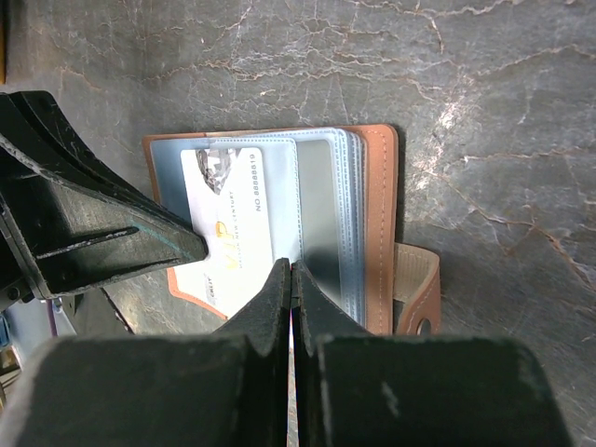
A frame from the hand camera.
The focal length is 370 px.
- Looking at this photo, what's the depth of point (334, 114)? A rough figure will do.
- about 0.14 meters
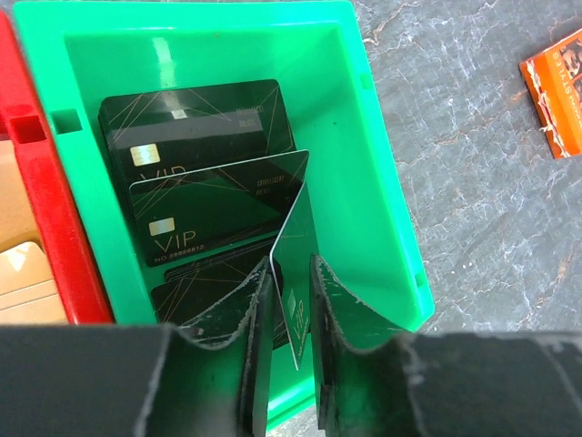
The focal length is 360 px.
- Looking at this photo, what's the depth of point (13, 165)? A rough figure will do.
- about 0.14 meters
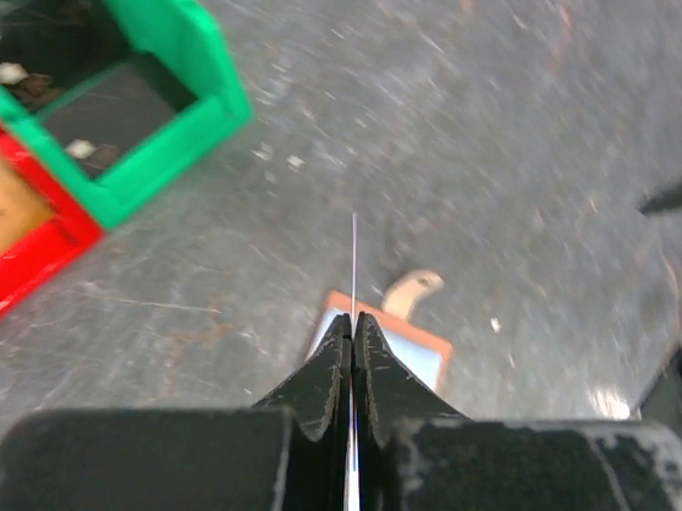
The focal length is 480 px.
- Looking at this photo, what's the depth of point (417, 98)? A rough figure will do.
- about 0.40 meters
